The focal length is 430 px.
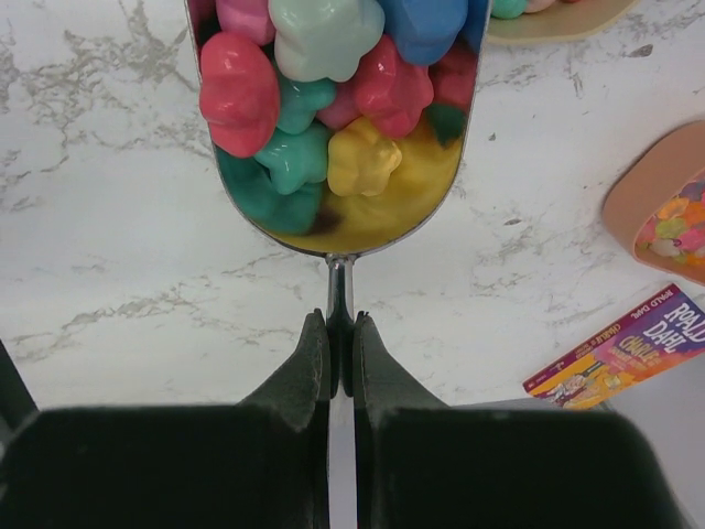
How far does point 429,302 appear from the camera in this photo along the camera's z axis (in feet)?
1.22

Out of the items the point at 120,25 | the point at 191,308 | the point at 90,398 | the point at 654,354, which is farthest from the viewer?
the point at 654,354

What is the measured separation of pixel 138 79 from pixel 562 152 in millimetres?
260

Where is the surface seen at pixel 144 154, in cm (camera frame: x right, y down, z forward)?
(-11.0, -5.9, 23.0)

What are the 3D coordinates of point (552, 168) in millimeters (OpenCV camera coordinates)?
(140, -68, 298)

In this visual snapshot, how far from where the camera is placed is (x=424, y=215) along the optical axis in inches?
4.80

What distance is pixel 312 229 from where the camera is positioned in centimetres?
12.3

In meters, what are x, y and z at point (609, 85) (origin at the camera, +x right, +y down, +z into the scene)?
(0.159, -0.111, 0.262)

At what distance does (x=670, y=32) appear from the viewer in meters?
0.25

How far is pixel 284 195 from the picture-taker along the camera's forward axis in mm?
119

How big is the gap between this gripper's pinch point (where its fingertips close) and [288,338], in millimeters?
225

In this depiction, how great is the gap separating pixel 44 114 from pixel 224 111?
18.0 centimetres

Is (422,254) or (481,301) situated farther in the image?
(481,301)

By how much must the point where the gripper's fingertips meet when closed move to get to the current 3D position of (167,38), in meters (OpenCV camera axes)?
(-0.082, -0.125, 0.046)

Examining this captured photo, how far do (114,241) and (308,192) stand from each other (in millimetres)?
194

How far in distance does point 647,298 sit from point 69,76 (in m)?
0.52

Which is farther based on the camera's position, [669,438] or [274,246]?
[669,438]

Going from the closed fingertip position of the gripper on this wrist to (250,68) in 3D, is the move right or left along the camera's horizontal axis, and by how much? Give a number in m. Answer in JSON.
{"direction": "left", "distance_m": 0.017}

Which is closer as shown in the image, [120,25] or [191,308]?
[120,25]

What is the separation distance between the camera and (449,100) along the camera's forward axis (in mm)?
106

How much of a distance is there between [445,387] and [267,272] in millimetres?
277

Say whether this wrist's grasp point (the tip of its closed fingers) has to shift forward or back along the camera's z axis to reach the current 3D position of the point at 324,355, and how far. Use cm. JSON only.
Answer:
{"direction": "back", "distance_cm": 4.5}

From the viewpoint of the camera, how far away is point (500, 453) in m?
0.03

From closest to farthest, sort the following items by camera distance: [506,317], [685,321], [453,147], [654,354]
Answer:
[453,147], [506,317], [685,321], [654,354]

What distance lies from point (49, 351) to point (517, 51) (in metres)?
0.37

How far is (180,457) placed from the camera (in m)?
0.03

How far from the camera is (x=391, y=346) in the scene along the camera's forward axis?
406 mm
